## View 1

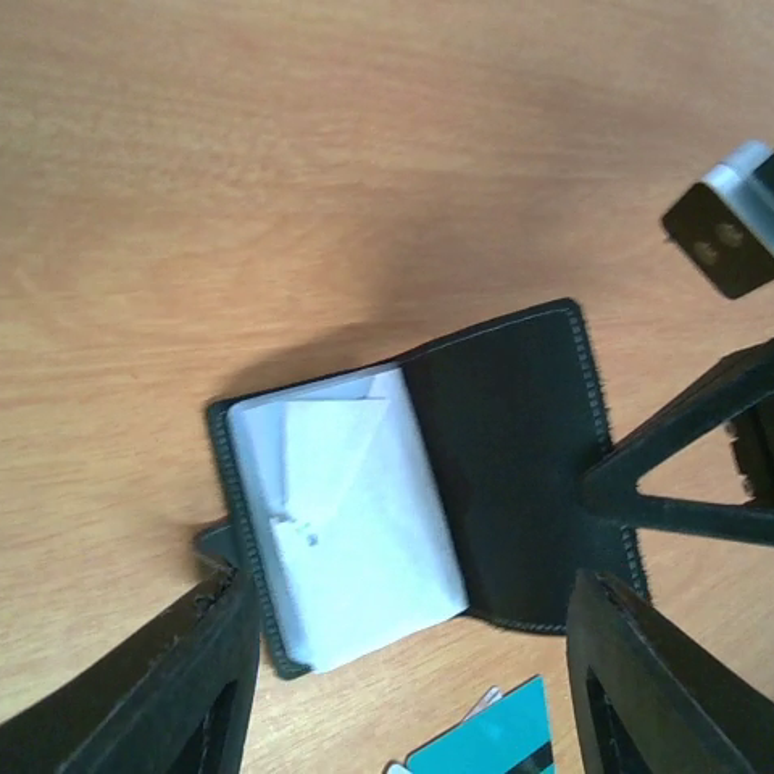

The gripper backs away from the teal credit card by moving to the left.
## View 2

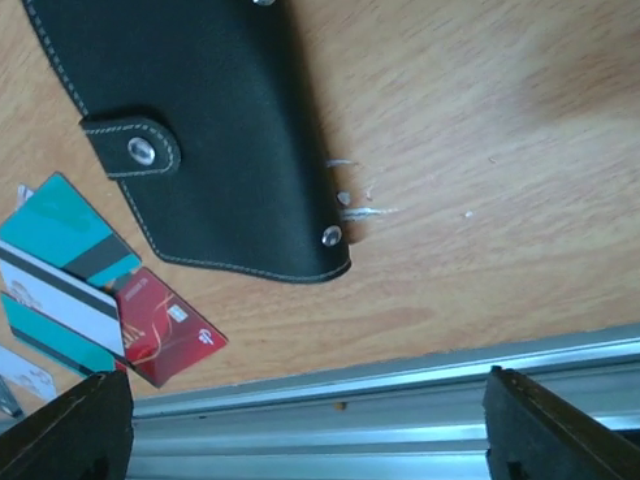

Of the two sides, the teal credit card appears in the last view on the left.
